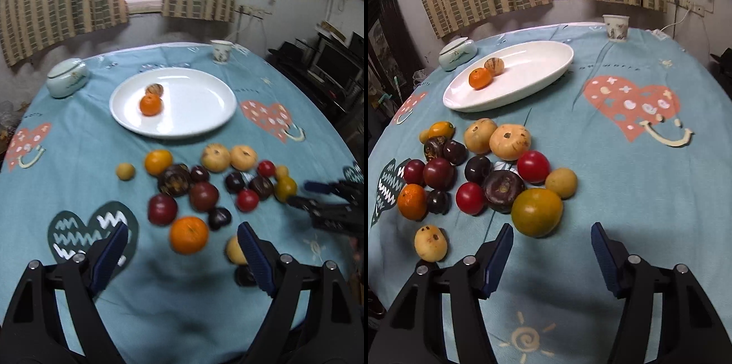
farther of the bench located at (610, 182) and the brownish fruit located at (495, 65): The brownish fruit
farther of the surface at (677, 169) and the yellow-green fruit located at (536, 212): The surface at (677, 169)
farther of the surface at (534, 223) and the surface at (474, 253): The surface at (474, 253)
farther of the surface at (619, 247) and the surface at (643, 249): The surface at (643, 249)
